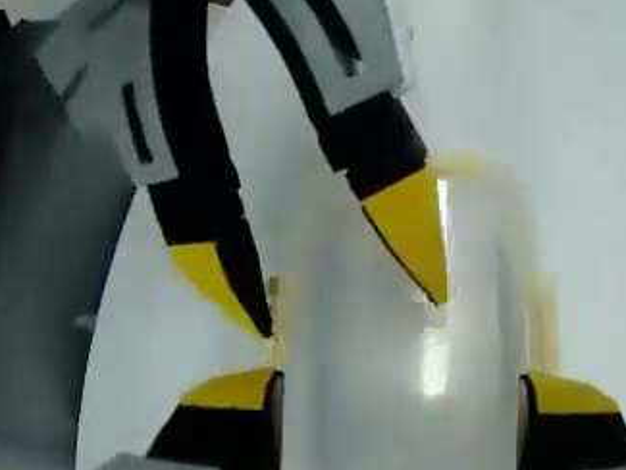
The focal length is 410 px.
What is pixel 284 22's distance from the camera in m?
0.094

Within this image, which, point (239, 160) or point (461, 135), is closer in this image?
point (461, 135)

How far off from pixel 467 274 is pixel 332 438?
0.402 feet

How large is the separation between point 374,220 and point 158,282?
8.52 inches

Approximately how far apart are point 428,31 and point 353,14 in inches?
11.08

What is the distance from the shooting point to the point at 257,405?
0.094 metres

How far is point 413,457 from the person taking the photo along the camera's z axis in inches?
7.45

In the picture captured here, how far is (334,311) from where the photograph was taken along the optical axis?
0.237 meters

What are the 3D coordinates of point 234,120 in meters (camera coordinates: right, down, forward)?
(-0.070, -0.095, 0.331)

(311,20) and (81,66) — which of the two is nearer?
(311,20)

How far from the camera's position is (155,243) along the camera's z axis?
0.296 meters

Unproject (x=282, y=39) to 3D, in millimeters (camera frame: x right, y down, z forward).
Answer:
(-10, -51, 99)

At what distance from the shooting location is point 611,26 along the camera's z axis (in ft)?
0.900

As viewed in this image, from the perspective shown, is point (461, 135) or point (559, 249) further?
point (461, 135)

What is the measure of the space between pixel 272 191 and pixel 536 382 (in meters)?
0.223

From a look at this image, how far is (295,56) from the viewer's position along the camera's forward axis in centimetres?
9.9

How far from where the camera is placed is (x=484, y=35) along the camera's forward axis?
303mm

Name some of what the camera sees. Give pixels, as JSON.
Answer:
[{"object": "clear plastic food container", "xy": [403, 351]}]
